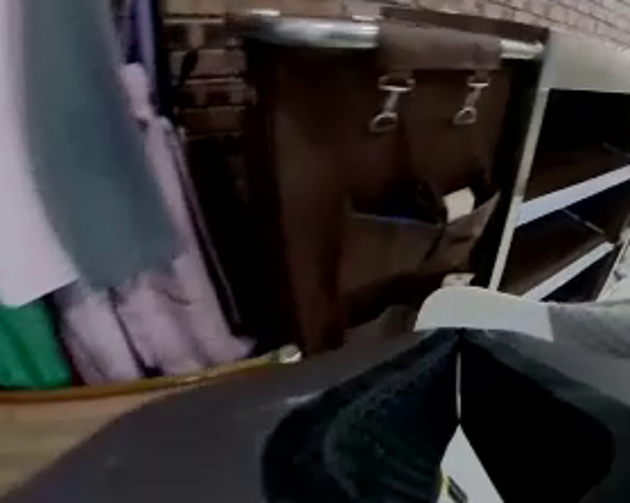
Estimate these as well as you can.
[INFO] closer to camera (the surface at (193, 334) vs the surface at (531, 86)): surface at (531, 86)
[INFO] which nearer the surface at (156, 339) vs the surface at (597, 7): surface at (156, 339)
[INFO] real distance the surface at (156, 339) to the surface at (211, 107) (cm): 46.8
[INFO] camera range to the surface at (217, 122) (cm): 75.6
[INFO] the surface at (538, 116) z-depth (cm): 35.0
[INFO] the surface at (211, 107) depth value (cm): 73.0
